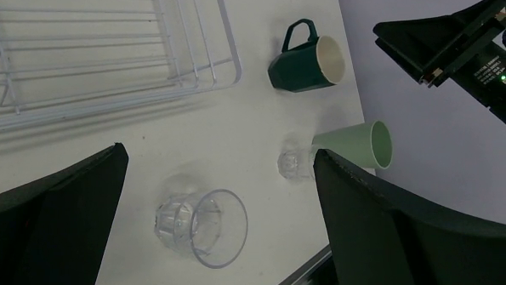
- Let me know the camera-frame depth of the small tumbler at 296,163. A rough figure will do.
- Its depth is about 572mm.
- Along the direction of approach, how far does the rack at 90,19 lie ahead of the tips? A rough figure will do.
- 249mm ahead.
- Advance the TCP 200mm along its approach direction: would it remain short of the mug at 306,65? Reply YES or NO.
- YES
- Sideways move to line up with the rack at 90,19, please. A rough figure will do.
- 164mm left or so.
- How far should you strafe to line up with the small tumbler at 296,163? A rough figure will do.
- Just about 113mm right.
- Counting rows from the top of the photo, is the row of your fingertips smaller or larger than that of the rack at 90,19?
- The row number is larger for the fingertips.
